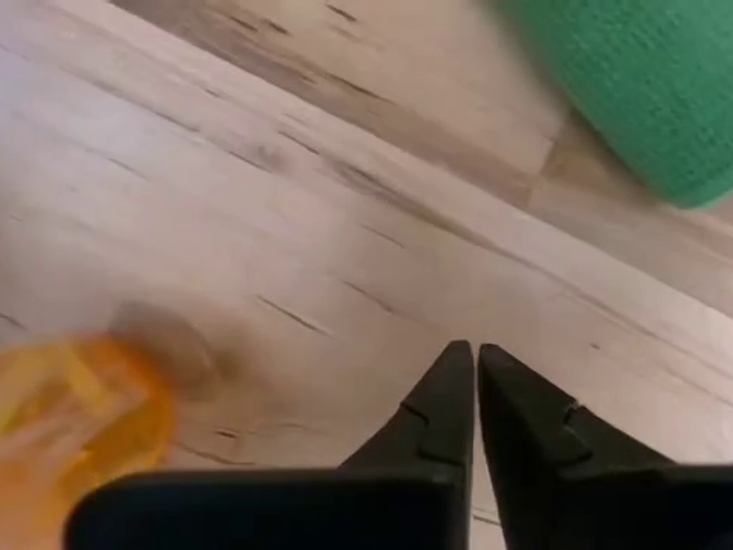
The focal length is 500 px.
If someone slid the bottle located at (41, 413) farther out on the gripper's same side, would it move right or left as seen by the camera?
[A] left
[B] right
A
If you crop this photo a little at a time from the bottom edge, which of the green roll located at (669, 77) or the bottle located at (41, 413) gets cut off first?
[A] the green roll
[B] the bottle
B
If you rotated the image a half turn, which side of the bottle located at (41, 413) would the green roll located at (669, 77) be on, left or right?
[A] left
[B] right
A
